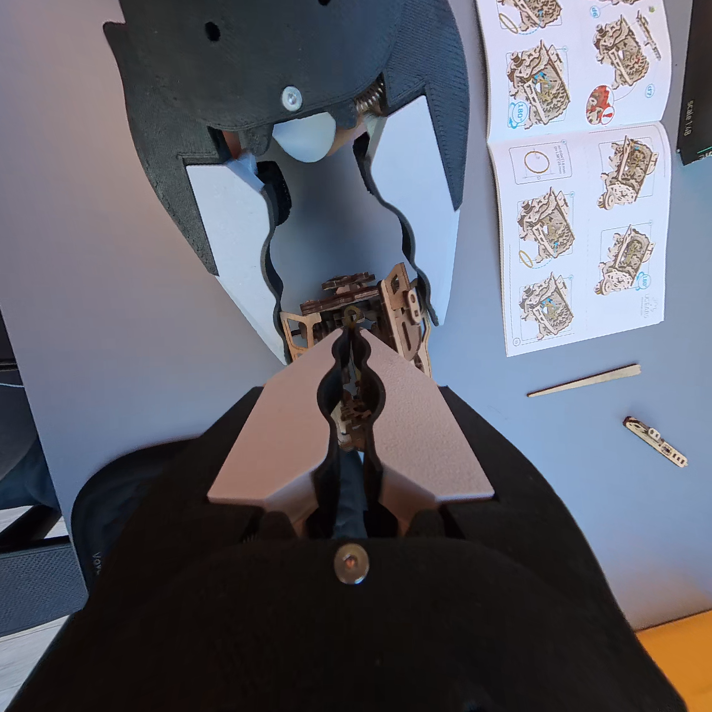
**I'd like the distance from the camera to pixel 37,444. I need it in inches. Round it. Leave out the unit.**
12

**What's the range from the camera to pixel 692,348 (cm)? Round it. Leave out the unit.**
26

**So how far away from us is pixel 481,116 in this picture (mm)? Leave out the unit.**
202

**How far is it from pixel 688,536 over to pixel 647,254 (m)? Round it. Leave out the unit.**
0.28

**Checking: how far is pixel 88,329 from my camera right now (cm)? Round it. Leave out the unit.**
18

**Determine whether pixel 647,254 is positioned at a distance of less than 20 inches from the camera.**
Yes

